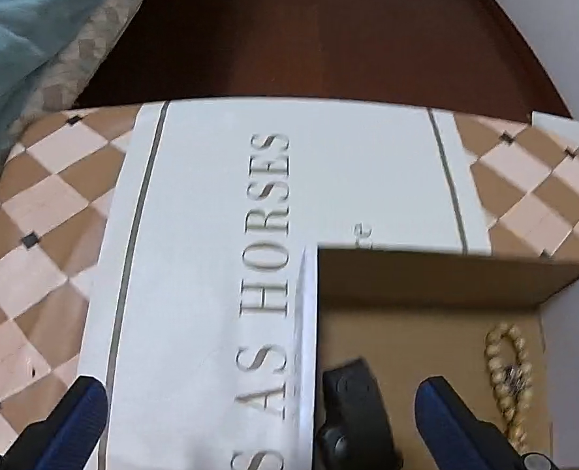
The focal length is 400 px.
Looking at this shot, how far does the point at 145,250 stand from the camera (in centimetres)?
24.5

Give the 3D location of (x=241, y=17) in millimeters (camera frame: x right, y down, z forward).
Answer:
(-142, -711, 1165)

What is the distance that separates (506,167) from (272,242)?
0.695 ft

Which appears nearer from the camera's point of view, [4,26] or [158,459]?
[158,459]

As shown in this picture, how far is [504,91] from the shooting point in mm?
1088

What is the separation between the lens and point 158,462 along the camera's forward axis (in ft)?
0.60

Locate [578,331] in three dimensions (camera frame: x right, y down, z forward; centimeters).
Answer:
(17.7, 5.4, 19.2)

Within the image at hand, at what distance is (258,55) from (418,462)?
1.09m

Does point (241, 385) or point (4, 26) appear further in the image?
point (4, 26)

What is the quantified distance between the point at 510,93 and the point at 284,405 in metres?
1.26

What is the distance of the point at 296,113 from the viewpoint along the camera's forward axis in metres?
0.31

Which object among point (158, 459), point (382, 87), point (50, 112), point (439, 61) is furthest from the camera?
point (439, 61)

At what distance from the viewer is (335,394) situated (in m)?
0.16

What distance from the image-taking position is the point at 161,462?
183mm

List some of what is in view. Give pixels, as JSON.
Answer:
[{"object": "black strap-like band", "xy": [354, 429]}]

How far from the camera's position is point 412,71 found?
1.08m

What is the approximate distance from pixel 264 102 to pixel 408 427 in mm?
262

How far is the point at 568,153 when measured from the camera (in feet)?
1.06
